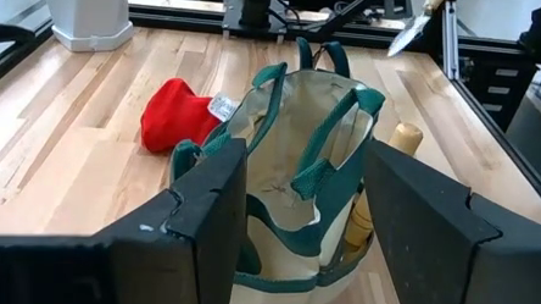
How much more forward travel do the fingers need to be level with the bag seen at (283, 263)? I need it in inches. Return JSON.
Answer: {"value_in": 3}
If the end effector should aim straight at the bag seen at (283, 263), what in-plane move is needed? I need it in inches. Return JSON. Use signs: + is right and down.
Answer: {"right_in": 0, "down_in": 4}
